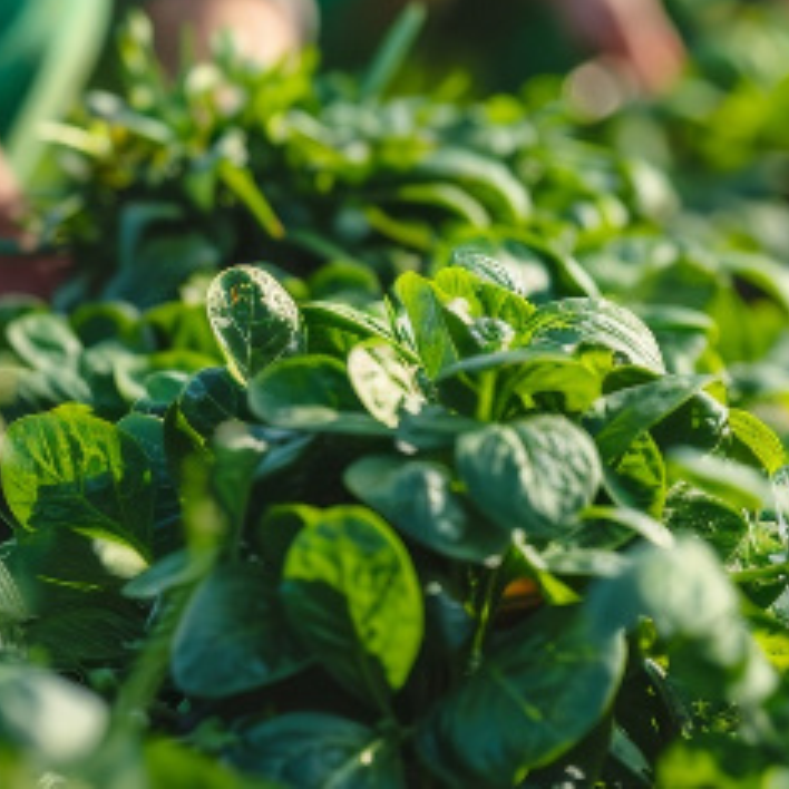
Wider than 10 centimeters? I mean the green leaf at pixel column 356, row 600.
no
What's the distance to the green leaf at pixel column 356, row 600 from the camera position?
1.156 meters
